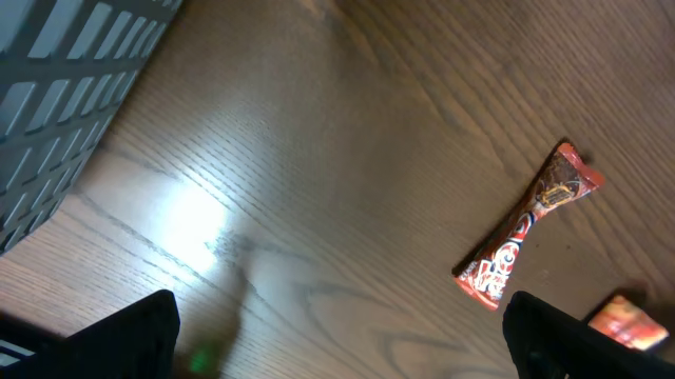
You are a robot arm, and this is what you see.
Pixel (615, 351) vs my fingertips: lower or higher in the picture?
Pixel (615, 351) is lower in the picture.

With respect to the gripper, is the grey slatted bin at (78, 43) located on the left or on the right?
Should be left.

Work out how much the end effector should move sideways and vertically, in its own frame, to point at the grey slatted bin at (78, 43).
Move the gripper 115 mm left and 65 mm up.

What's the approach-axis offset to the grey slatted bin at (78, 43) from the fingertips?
I'd say 92 mm.

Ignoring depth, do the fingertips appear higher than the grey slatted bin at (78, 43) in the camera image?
No.

